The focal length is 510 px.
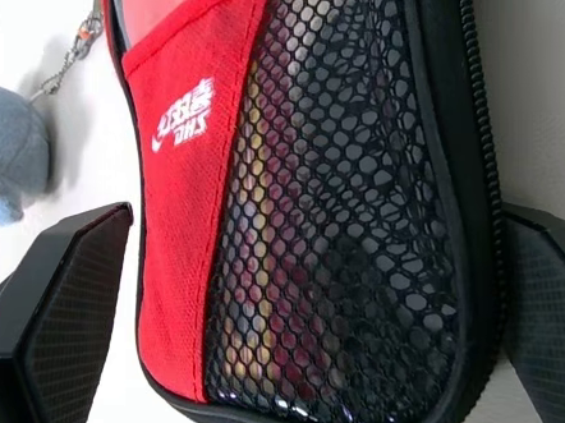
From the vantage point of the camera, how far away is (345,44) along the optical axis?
10.2 centimetres

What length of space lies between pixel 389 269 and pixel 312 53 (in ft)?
0.16

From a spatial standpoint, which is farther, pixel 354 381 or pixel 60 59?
pixel 60 59

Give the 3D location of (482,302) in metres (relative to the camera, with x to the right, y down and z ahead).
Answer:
(0.033, 0.015, 0.087)

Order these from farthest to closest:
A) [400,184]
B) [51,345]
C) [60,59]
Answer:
[60,59] → [400,184] → [51,345]

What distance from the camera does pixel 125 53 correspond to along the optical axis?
0.592 ft

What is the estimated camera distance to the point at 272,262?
0.11 metres

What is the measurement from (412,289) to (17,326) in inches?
2.44

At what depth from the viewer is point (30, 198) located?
0.881ft

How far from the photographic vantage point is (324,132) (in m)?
0.11

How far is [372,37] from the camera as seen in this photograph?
9.5cm

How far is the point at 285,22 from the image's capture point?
116 mm

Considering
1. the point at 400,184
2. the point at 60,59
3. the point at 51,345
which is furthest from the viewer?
the point at 60,59

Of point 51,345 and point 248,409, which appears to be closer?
point 51,345

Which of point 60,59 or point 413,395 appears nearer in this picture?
point 413,395

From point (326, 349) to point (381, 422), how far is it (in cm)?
1.6

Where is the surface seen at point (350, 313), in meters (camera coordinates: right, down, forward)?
(0.013, 0.019, 0.098)

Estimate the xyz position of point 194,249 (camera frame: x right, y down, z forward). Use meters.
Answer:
(-0.023, 0.010, 0.134)

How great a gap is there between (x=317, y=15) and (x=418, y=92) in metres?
0.04

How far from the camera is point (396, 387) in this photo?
0.09 metres

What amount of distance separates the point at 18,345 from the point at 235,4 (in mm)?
102

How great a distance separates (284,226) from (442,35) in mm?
50

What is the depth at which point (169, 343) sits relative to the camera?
0.14m
